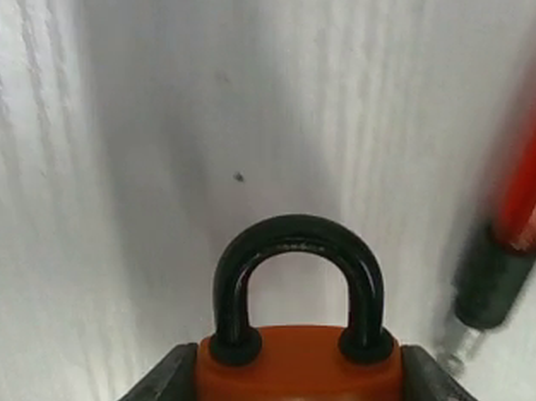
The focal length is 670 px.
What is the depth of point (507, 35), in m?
0.142
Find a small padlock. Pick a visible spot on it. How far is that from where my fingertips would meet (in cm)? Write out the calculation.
Where the fingertips would meet: at (299, 356), depth ≈ 14.9 cm
Small padlock: at (297, 400), depth ≈ 12.2 cm
Ahead = object depth − fingertip depth = 12.2 − 14.9 = -2.7 cm
Right of the fingertips ≈ 0.0 cm
Down from the fingertips ≈ 0.5 cm
Total distance = √(ahead² + right² + down²) = √((-2.7)² + 0.0² + 0.5²) = 2.7 cm
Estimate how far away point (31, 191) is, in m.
0.142
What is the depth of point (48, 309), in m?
0.160
